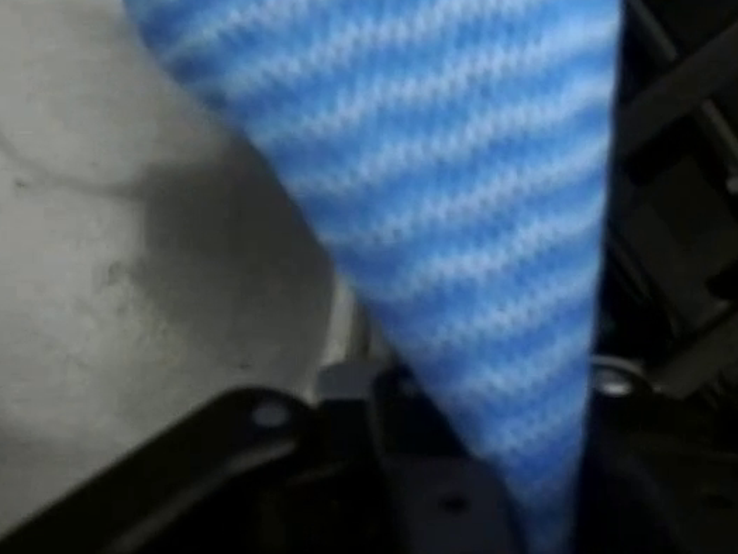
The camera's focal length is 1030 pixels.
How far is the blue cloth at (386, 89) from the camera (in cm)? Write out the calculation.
Real size ~ 5.4 cm
Opposite edges: (138, 27), (613, 146)
Size in the image = sqrt((613 - 138)**2 + (146 - 27)**2) = 490 px
Depth = focal length * real size / size in the image = 1030 * 5.4 / 490 = 11.4 cm
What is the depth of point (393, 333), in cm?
11.7
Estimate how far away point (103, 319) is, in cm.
20.2
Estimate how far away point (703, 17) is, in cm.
22.1
